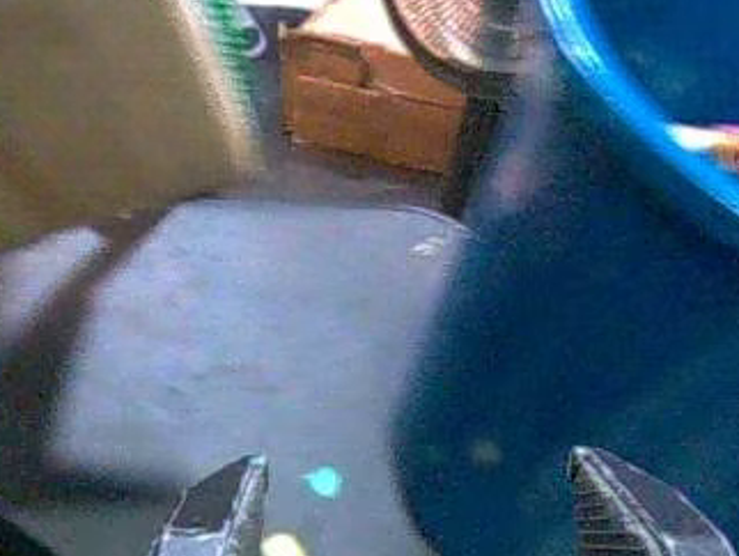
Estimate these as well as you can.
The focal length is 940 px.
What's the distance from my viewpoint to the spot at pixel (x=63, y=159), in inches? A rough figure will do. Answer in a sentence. Relative to the camera, the spot at pixel (x=63, y=159) sits at a depth of 12 inches.
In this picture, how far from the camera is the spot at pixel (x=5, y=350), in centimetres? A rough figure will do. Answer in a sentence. In this image, the depth of the spot at pixel (x=5, y=350) is roughly 57 centimetres.
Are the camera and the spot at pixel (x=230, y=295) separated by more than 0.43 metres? Yep
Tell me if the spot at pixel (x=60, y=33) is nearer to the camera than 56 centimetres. Yep
